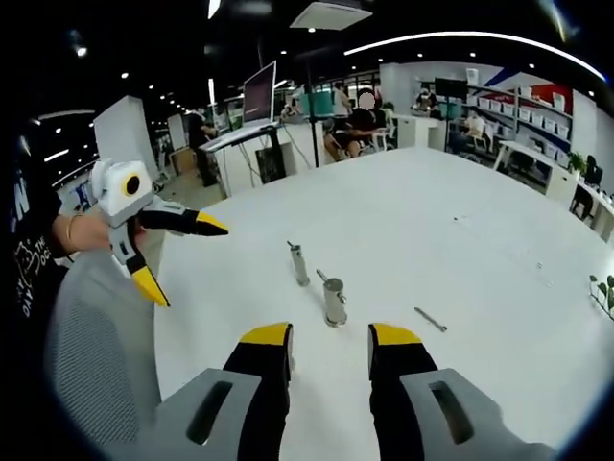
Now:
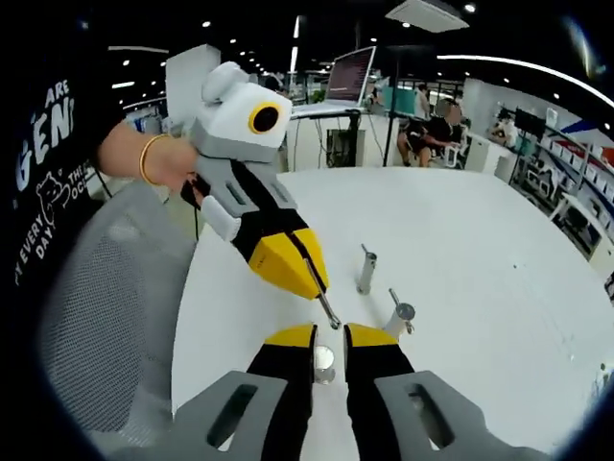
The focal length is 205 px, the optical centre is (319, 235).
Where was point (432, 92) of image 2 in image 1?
[350, 87]
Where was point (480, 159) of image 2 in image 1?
[409, 137]
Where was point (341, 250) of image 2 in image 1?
[278, 254]
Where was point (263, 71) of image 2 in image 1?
[185, 110]
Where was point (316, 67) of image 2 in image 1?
[234, 93]
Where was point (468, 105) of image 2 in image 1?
[387, 89]
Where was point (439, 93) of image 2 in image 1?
[358, 86]
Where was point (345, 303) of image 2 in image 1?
[291, 298]
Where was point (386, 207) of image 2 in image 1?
[314, 206]
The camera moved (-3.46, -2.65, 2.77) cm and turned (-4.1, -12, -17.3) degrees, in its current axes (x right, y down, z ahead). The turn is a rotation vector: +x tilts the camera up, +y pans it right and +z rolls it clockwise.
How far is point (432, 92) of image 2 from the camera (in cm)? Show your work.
Match in image 1: (350, 87)
Lens distortion: too large to triangulate
Estimated depth ≈ 359.1 cm
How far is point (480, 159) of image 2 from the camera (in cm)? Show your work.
Match in image 1: (409, 137)
Lens distortion: too large to triangulate
Estimated depth ≈ 229.9 cm
